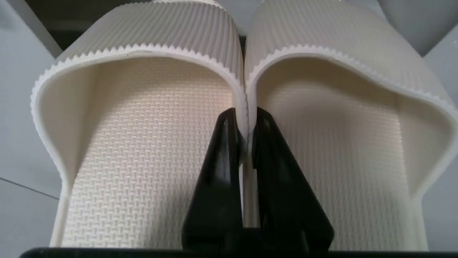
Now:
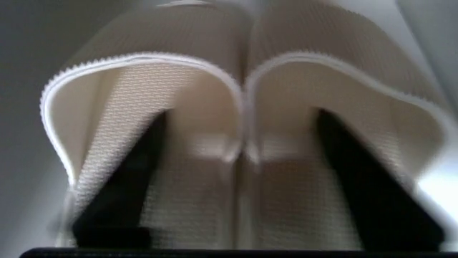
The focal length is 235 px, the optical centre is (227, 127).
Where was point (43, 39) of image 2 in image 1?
out of view
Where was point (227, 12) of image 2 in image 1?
out of view
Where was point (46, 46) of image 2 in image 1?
out of view
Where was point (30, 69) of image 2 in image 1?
out of view
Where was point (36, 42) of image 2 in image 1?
out of view
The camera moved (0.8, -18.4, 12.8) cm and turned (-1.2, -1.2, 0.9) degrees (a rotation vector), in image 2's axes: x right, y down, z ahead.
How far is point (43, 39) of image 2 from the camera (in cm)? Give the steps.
In image 1: out of view, so can't triangulate
Depth ~ 23.1 cm
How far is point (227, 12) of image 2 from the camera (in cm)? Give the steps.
In image 1: out of view, so can't triangulate
Depth ~ 21.3 cm
